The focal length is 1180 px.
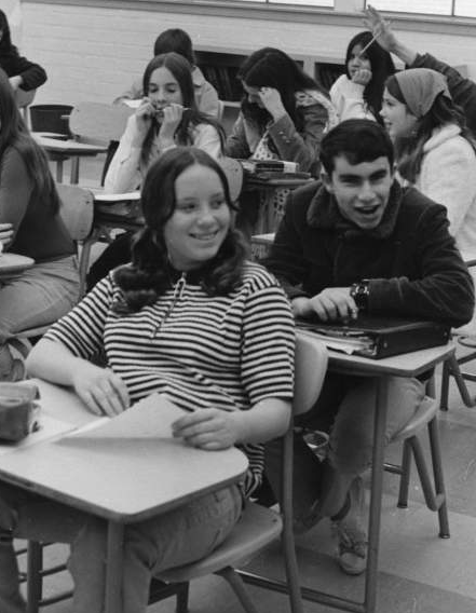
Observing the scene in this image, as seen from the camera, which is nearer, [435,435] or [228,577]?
[228,577]

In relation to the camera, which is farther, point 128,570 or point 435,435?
point 435,435

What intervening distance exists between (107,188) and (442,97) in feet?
5.23

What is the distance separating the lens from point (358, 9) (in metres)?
8.60

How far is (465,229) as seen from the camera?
380cm

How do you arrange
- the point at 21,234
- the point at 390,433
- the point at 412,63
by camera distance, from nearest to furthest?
the point at 390,433 < the point at 21,234 < the point at 412,63

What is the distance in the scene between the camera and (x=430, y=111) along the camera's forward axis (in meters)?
3.78

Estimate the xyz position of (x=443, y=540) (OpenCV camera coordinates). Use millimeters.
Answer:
(543, 618, 3128)

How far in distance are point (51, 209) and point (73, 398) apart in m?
1.66

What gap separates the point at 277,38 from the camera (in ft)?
29.4

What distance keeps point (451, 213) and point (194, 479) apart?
84.5 inches

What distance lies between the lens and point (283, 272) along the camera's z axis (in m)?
2.89

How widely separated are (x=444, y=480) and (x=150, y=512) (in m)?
1.95

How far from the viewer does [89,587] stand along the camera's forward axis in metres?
1.88

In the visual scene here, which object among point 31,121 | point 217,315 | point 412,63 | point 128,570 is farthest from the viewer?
point 31,121

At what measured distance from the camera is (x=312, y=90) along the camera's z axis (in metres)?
5.52

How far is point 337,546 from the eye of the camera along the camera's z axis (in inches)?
118

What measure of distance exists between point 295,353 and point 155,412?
0.37 meters

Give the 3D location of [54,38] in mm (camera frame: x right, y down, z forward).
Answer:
(-1569, -2293, 10074)

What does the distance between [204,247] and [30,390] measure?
51 centimetres

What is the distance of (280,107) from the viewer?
532 centimetres

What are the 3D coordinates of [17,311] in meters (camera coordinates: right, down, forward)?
(-0.67, 0.01, 3.60)

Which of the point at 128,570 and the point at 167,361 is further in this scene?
the point at 167,361
